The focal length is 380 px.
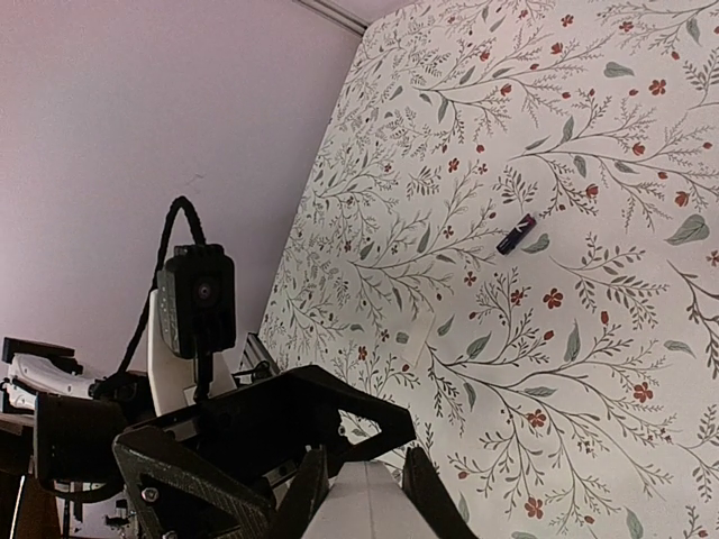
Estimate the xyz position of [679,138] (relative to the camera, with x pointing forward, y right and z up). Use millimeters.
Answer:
(206, 236, 96)

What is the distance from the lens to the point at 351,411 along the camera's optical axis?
0.178 metres

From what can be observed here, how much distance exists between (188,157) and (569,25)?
653mm

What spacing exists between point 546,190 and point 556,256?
0.062m

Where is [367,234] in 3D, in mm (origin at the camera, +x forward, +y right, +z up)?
(519, 9, 46)

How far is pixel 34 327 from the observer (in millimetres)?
561

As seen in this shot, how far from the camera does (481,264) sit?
1.150 feet

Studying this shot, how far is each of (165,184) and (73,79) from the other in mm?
285

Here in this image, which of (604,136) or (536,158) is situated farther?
(536,158)

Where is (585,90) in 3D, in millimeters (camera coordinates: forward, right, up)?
(281, 203, 161)

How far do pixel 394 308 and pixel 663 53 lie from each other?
38.3cm

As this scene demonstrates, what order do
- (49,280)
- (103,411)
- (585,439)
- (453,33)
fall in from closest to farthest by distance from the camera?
1. (103,411)
2. (585,439)
3. (453,33)
4. (49,280)

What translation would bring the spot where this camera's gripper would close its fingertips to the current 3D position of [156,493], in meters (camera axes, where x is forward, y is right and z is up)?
(0.027, -0.083, -0.038)

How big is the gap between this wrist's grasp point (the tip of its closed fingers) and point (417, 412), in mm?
297

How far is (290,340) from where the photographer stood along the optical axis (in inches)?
25.26

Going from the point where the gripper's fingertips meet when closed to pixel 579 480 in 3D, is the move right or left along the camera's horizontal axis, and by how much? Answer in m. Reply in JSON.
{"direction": "right", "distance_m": 0.157}

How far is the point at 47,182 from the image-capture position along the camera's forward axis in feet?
1.734

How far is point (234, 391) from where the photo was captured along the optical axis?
0.180 meters

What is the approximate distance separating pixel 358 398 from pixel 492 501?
199 millimetres

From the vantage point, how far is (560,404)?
0.251 metres

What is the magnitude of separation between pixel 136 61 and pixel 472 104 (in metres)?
0.602

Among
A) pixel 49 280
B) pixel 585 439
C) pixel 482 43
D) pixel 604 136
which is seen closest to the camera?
pixel 585 439

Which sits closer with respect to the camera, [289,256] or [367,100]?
[367,100]

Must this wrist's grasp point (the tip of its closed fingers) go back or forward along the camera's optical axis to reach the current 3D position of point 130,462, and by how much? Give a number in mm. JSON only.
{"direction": "forward", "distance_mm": 24}

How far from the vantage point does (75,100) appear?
1.706 feet

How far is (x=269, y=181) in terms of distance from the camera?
0.751 m

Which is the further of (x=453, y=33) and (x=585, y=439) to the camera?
(x=453, y=33)
